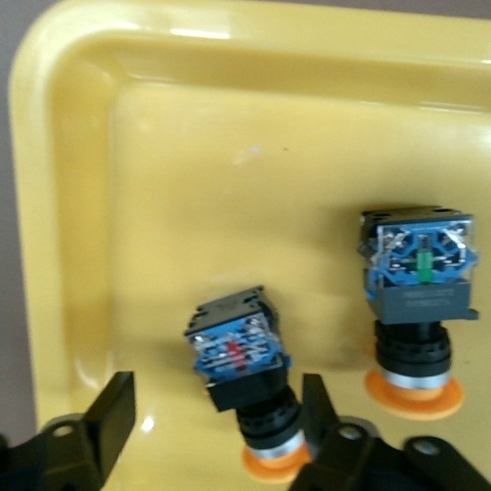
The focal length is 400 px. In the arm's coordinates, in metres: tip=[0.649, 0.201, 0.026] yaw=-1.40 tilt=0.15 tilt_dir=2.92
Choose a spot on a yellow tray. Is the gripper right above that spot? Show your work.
Yellow tray: pixel (207, 145)
Spot straight below the gripper: (220, 391)
Error right in the picture ≈ -0.005 m
Error up in the picture ≈ 0.098 m
Picture right, in the arm's axes = (cos(yaw), sin(yaw)) = (cos(-1.40), sin(-1.40)) = (0.170, -0.985)
Picture up, in the arm's axes = (-sin(yaw), cos(yaw)) = (0.985, 0.170)
Move = error right * picture right + error up * picture up = -0.005 * (0.170, -0.985) + 0.098 * (0.985, 0.170) = (0.096, 0.022) m
New position = tip + move = (0.649, 0.201) + (0.096, 0.022) = (0.745, 0.223) m
Length of the move = sqrt(0.096^2 + 0.022^2) = 0.098 m
Lined up (within 0.02 m)? 0.098 >= 0.02, so no
